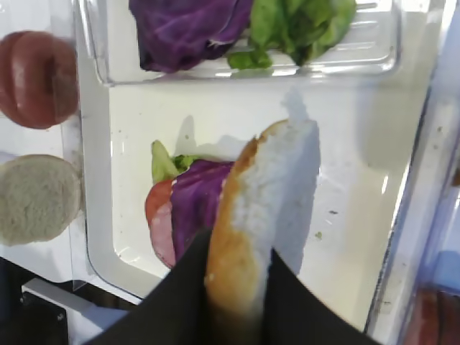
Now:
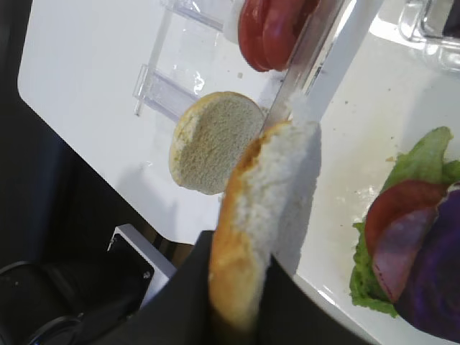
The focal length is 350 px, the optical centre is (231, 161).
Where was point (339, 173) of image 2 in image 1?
[139, 185]
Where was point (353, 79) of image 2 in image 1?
[116, 111]
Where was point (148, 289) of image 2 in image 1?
[68, 326]
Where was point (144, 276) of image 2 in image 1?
[58, 318]
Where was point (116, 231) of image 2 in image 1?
[23, 290]
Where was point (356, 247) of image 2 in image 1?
hidden
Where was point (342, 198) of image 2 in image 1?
hidden
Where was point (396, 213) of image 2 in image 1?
[154, 211]
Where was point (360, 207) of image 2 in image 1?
hidden
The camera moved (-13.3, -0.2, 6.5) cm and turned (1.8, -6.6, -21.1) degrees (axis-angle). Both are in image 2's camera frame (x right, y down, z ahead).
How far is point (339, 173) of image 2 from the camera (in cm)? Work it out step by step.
Match in image 1: (139, 185)
Lens distortion: small
With the camera's turn undone = (139, 185) rotated by (-1.8, 6.6, 21.1) degrees = (176, 168)
Parallax in x = 176 - 339 = -163 px
Pixels from centre = 176 - 231 = -55 px
Depth = (focal length * move right - pixels from centre * move ahead) / parallax = (350 * (-13.3) - (-55) * 6.5) / (-163) = (-4655 - (-357.5)) / (-163) = -4297.5 / (-163) = 26.4 cm
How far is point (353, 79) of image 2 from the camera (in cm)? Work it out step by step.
Match in image 1: (116, 111)
Lens distortion: small
With the camera's turn undone = (116, 111) rotated by (-1.8, 6.6, 21.1) degrees = (181, 94)
Parallax in x = 181 - 353 = -172 px
Pixels from centre = 181 - 231 = -50 px
Depth = (focal length * move right - pixels from centre * move ahead) / parallax = (350 * (-13.3) - (-50) * 6.5) / (-172) = (-4655 - (-325)) / (-172) = -4330 / (-172) = 25.2 cm
